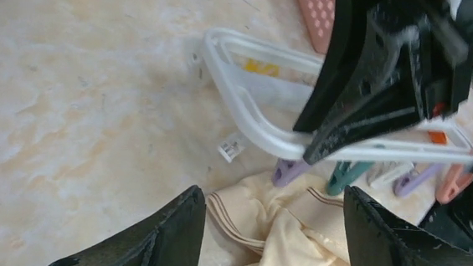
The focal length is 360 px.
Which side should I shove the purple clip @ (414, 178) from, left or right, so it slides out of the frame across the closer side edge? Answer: Left
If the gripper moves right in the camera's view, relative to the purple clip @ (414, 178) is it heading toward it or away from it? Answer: Toward it
